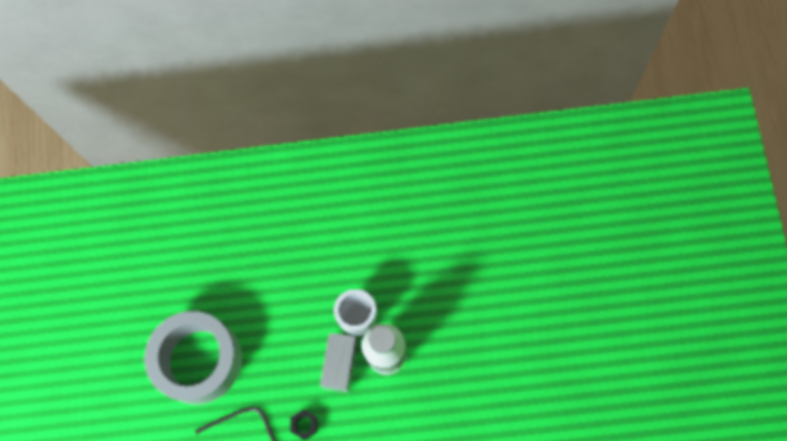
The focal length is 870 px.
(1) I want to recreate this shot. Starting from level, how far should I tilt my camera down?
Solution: About 72°.
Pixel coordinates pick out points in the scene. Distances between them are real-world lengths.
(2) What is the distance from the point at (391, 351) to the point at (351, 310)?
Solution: About 12 centimetres.
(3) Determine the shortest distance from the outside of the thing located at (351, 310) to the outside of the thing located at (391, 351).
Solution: About 1 centimetre.
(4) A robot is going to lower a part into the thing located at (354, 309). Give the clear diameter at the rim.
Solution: About 4 centimetres.
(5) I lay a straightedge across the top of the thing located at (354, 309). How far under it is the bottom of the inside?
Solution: About 5 centimetres.
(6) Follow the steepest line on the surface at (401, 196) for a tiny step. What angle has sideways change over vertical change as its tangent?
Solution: About 90°.
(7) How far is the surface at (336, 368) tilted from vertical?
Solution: About 90°.
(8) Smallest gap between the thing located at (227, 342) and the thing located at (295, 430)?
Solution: About 9 centimetres.
